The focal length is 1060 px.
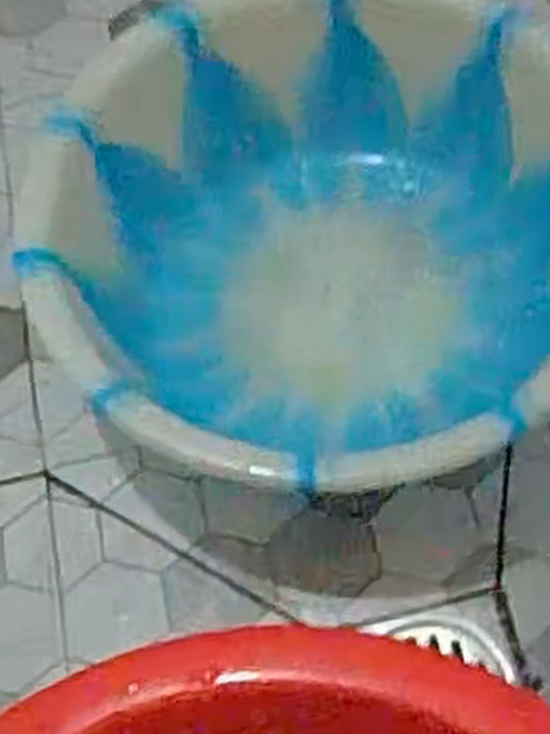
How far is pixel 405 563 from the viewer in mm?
599

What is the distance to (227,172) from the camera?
28.99 inches

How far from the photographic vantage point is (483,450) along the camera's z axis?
0.515m

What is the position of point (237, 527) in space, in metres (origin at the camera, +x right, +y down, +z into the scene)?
(-0.021, 0.093, 0.622)

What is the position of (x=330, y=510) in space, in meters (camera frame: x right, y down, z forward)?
(0.033, 0.083, 0.615)

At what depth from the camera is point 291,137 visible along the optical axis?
73.4 cm

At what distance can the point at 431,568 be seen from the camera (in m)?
0.594

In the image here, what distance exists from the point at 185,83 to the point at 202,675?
40.3 centimetres

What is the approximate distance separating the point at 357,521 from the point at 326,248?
20.9cm

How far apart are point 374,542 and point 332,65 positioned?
0.320 metres

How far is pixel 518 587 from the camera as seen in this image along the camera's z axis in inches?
22.89

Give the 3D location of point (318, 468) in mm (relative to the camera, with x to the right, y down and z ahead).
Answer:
(22, 50, 524)

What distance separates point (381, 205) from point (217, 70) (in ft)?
0.455

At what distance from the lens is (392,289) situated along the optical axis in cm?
71.1

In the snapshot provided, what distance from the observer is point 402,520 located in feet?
1.983

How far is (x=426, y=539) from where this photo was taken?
0.600m
